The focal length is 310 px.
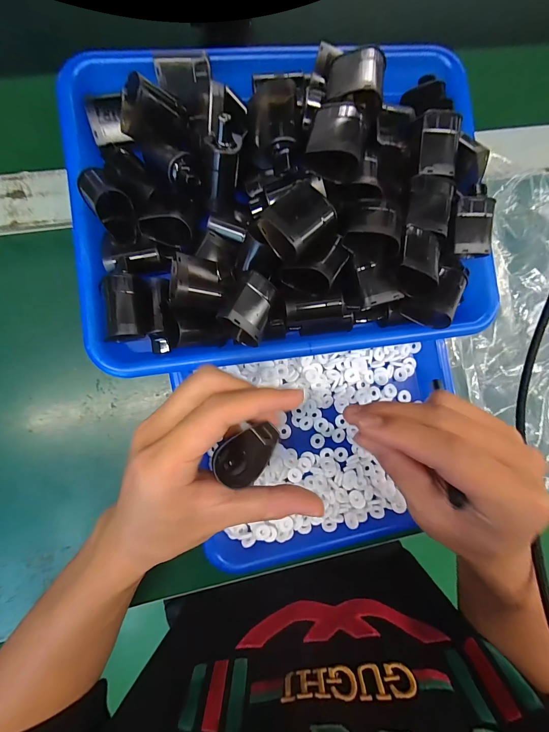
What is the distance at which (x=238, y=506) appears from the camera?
0.16m

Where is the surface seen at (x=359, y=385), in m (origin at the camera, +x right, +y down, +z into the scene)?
(0.082, 0.019, 0.296)

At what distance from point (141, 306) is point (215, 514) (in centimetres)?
14.9

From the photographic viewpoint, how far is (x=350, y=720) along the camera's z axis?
19.8 centimetres

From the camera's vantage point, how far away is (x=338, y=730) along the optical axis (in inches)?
7.46

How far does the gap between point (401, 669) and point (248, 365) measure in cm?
25.7

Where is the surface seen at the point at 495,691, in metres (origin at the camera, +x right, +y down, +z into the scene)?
(0.151, 0.222, 0.210)

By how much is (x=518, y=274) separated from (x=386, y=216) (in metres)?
0.20

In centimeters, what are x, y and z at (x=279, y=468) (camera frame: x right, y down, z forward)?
(0.5, 9.2, 27.6)

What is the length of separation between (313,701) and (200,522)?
0.17 m

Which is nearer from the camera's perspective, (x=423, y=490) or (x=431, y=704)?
(x=423, y=490)

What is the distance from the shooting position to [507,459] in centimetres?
14.9

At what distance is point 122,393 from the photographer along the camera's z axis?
283 millimetres

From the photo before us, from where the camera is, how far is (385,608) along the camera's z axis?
277 mm

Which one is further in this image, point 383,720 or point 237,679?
point 237,679

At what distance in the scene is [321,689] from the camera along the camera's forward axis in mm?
217

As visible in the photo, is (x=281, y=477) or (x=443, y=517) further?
(x=281, y=477)

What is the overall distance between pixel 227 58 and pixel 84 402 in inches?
12.18

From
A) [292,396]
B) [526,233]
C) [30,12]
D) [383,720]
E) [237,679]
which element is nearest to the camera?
[292,396]

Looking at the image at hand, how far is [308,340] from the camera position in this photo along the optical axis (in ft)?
0.86

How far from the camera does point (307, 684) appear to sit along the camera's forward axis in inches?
8.72

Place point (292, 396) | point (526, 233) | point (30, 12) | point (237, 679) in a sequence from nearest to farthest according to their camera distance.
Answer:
1. point (292, 396)
2. point (237, 679)
3. point (526, 233)
4. point (30, 12)

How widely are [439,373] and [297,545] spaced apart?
0.673 feet
